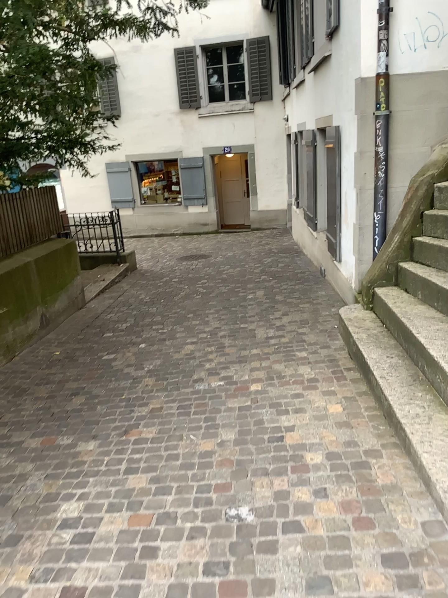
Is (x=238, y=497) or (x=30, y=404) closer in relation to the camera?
(x=238, y=497)

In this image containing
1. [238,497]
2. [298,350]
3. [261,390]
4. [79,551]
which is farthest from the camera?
[298,350]

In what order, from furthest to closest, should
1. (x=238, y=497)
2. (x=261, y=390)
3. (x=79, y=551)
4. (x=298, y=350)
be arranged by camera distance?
(x=298, y=350), (x=261, y=390), (x=238, y=497), (x=79, y=551)

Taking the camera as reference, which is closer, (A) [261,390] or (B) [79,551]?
(B) [79,551]

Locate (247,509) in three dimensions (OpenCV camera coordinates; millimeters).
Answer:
(110, 978, 2240)

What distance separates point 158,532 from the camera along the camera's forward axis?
216 centimetres

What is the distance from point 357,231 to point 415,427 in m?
2.46

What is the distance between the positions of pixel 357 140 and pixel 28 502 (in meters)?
3.80

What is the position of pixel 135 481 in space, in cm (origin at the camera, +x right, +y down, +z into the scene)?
(-45, 97, 256)

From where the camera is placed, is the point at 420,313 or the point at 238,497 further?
the point at 420,313

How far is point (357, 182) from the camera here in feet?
14.9

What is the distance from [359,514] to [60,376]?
280cm

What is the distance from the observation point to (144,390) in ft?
12.1

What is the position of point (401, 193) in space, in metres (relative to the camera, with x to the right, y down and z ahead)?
(1.59, -0.88, 4.43)

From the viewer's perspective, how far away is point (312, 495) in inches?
89.7

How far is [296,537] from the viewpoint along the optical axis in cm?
204

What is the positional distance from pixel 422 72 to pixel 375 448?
3.23 meters

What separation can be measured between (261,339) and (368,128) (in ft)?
6.79

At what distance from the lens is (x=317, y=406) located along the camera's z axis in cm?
312

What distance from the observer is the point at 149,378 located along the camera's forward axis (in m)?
3.88

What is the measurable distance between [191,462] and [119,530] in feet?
1.86

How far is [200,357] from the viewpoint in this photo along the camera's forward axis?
4227mm

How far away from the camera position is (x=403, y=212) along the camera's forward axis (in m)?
4.16
